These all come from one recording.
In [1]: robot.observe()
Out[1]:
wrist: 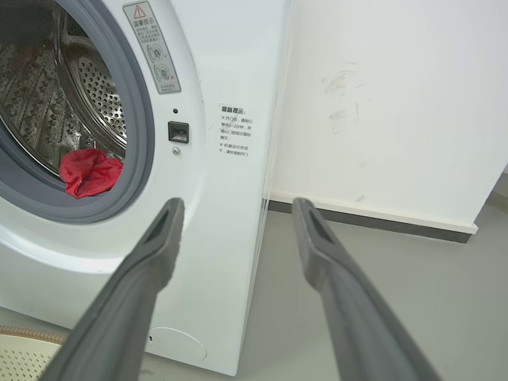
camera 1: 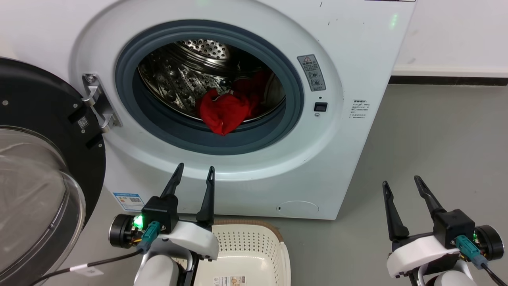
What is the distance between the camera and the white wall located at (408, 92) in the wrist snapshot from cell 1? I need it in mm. Maybe 750 millimetres.
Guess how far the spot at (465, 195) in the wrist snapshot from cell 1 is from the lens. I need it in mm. About 864 millimetres from the camera.
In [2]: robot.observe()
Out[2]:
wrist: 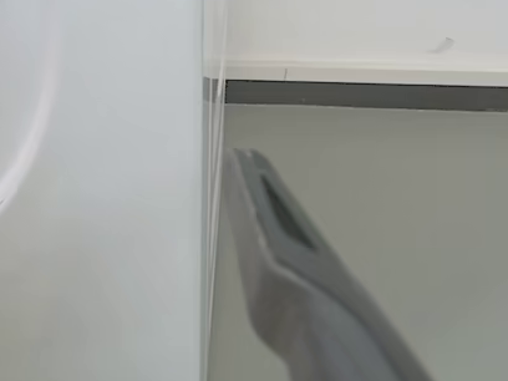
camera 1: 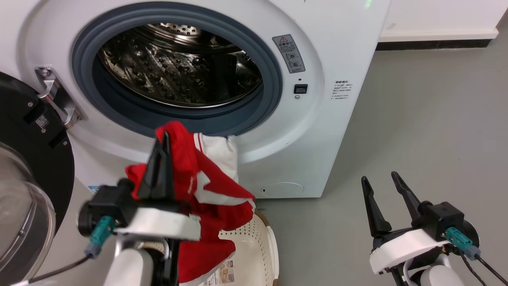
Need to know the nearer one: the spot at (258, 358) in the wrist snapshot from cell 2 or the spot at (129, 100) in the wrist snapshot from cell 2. the spot at (129, 100) in the wrist snapshot from cell 2
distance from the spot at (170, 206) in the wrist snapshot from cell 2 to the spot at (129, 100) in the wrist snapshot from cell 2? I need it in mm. Just about 70 millimetres.
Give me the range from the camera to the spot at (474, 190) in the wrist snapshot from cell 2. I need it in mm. It's roughly 866 millimetres from the lens.
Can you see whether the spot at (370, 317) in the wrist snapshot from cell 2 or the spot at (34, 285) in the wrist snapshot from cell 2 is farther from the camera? I think the spot at (34, 285) in the wrist snapshot from cell 2.
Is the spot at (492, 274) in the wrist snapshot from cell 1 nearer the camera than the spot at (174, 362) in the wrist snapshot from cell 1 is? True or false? False
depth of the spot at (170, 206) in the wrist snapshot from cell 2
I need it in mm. I'd say 330 millimetres.
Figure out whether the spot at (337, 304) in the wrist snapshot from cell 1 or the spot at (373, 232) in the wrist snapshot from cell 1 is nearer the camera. The spot at (337, 304) in the wrist snapshot from cell 1 is closer to the camera.
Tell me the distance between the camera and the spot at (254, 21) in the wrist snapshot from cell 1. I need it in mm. Close to 214 millimetres.
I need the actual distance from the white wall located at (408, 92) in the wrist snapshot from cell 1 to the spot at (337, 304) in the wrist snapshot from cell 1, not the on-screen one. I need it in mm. My estimate is 830 millimetres.
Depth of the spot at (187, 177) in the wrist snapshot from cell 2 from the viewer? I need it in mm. Depth: 316 millimetres.
